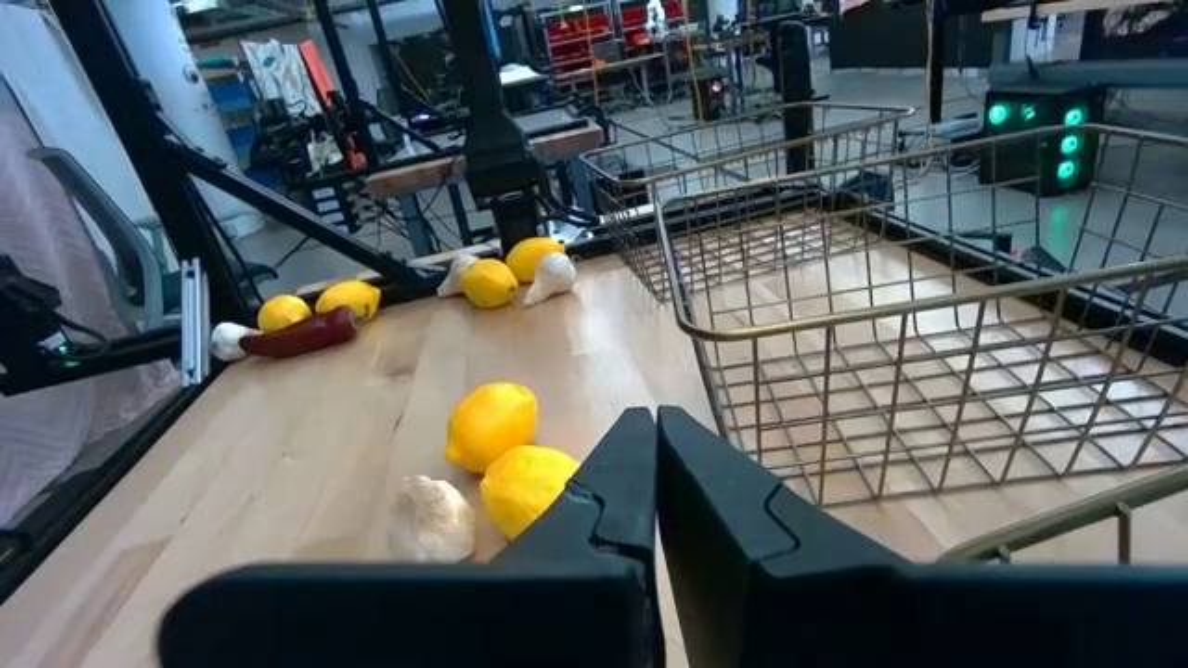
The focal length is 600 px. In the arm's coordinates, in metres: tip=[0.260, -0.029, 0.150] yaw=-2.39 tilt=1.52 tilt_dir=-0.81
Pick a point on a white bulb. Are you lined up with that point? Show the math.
White bulb: at (431, 529)
Spot straight below the gripper: below the picture
Error right in the picture ≈ -0.120 m
Error up in the picture ≈ 0.151 m
Picture right, in the arm's axes = (cos(yaw), sin(yaw)) = (cos(-2.39), sin(-2.39)) = (-0.731, -0.683)
Picture up, in the arm's axes = (-sin(yaw), cos(yaw)) = (0.683, -0.731)
Move = error right × picture right + error up × picture up = -0.120 × (-0.731, -0.683) + 0.151 × (0.683, -0.731) = (0.191, -0.028) m
Goal = tip + move = (0.260, -0.029) + (0.191, -0.028) = (0.451, -0.057) m
Distance to move = √(0.191² + (-0.028)²) = 0.193 m
Lined up (within 0.02 m)? 0.193 ≥ 0.02, so no
